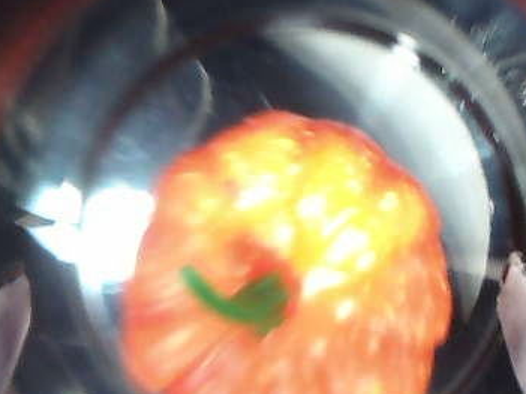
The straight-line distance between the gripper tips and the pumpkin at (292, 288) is 0.3 in.
